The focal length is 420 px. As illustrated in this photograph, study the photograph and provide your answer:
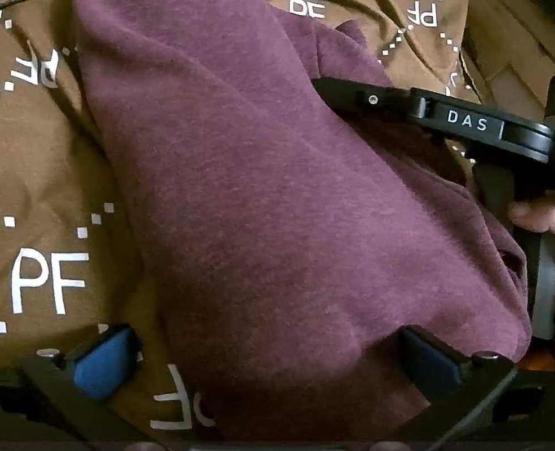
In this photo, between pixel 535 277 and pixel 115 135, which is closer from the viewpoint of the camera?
pixel 115 135

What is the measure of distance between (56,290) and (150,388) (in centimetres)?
5.0

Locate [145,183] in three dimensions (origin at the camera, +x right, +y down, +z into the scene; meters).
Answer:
(-0.047, -0.015, 0.146)

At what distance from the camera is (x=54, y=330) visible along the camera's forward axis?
0.133m

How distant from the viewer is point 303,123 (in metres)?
0.195

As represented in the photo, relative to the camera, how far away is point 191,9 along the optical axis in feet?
0.568

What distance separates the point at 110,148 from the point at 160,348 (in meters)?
0.081

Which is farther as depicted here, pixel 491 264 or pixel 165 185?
pixel 491 264

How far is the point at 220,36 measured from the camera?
0.178 metres

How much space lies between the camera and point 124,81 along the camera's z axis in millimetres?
161

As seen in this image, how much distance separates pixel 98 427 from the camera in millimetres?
65

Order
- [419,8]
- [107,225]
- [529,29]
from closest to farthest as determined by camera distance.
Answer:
[107,225], [419,8], [529,29]

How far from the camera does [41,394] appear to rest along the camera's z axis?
0.241 feet

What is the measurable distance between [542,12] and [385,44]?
291 millimetres

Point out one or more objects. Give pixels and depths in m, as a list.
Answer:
- maroon knit garment (241, 158): 0.150 m

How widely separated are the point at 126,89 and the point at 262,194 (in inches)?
2.92

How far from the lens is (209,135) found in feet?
0.496

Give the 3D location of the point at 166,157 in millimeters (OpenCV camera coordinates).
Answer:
(-40, -25, 147)
